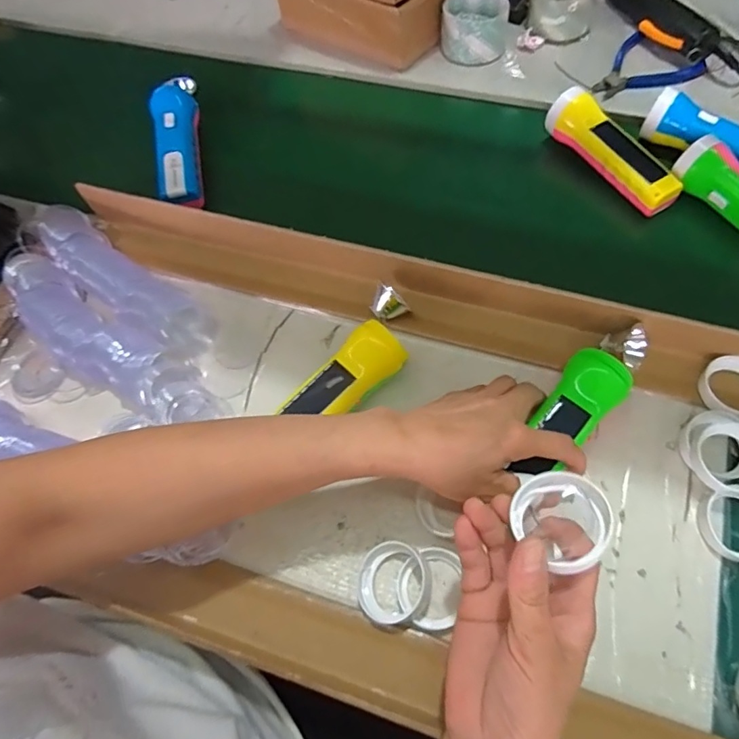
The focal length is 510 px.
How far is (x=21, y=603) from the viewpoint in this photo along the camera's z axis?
385 millimetres

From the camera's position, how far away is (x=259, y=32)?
0.757 meters

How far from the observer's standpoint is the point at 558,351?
438 mm

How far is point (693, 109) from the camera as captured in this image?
519 mm

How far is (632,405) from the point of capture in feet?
1.338

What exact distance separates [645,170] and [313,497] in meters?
0.464

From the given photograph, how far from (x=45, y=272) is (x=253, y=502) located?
371mm

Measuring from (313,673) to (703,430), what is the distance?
343mm

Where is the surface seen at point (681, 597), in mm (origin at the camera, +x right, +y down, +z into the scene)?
(223, 163, 340)

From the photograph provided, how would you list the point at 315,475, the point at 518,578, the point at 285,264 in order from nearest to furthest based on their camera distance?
the point at 518,578, the point at 315,475, the point at 285,264

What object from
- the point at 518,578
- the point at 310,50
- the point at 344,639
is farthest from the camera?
the point at 310,50

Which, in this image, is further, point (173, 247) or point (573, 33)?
point (573, 33)

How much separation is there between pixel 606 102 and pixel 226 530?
63.7 cm

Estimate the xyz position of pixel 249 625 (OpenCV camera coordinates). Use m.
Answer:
(-0.087, 0.189, 0.376)

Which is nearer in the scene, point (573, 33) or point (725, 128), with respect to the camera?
point (725, 128)

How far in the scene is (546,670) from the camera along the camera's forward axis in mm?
232

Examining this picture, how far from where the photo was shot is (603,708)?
0.316 m

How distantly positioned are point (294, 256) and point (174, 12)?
1.935ft

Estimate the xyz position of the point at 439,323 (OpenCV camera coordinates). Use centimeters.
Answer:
(6.6, -4.2, 46.5)

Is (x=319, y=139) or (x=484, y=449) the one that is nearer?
(x=484, y=449)

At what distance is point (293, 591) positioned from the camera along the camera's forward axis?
1.254 feet

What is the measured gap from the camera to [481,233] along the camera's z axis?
56.4 cm

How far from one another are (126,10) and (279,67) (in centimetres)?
34.9
